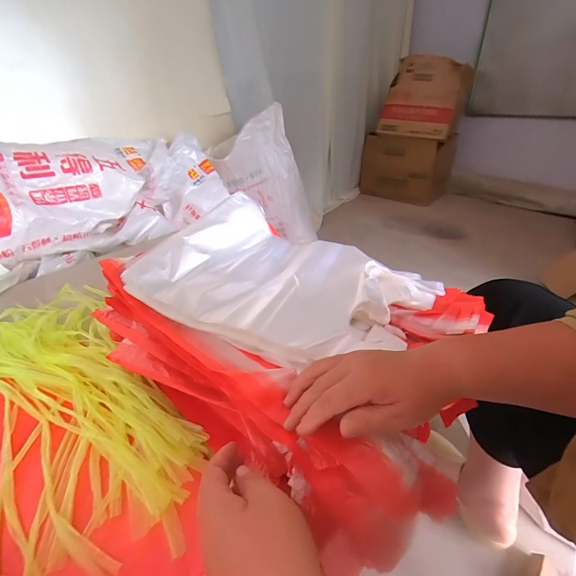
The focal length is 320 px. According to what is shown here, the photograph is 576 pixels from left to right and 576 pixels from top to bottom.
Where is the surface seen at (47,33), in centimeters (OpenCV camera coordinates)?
(-93.1, -98.3, 122.7)

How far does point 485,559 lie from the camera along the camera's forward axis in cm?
62.6

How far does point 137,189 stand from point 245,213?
1.695 feet

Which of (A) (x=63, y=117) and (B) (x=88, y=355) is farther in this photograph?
(A) (x=63, y=117)

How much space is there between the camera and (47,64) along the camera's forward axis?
4.311 feet

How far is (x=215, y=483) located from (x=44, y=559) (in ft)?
0.661

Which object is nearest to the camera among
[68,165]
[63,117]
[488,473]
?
[488,473]

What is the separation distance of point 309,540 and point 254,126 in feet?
4.129

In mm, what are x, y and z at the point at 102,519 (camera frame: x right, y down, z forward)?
(-187, 233, 319)

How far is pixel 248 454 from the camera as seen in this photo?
0.340m

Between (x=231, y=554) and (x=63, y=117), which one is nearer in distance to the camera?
(x=231, y=554)

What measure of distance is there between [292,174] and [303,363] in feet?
3.605

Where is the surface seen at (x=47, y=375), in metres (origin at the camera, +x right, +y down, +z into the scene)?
(-0.320, 0.117, 0.422)

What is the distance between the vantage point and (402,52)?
197.7 centimetres

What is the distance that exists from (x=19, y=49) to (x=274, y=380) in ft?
5.659

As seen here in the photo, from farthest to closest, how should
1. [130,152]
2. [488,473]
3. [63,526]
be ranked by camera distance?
1. [130,152]
2. [488,473]
3. [63,526]

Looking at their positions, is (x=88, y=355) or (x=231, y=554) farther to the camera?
(x=88, y=355)

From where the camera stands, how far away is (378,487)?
11.02 inches

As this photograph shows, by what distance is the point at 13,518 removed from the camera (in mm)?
319

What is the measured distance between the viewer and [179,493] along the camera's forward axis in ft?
1.077

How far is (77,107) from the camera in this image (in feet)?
4.721

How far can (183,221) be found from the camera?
115.4cm

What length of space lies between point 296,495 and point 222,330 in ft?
0.620
